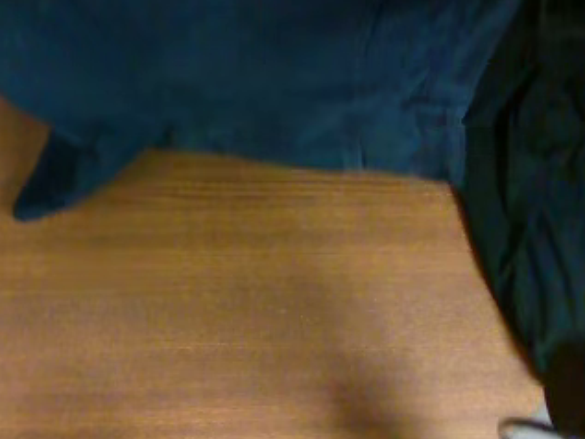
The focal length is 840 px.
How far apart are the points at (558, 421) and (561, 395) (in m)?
0.018
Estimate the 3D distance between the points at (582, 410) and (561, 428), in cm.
3.2
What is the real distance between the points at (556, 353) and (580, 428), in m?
0.046
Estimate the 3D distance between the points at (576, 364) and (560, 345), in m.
0.021
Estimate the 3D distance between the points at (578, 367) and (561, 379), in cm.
2.4
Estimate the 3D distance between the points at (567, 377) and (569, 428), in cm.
3.0
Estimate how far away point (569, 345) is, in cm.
49.5
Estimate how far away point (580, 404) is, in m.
0.484
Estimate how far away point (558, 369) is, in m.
0.510
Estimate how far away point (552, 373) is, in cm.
51.8
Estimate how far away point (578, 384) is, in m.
0.485
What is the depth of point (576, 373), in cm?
48.7
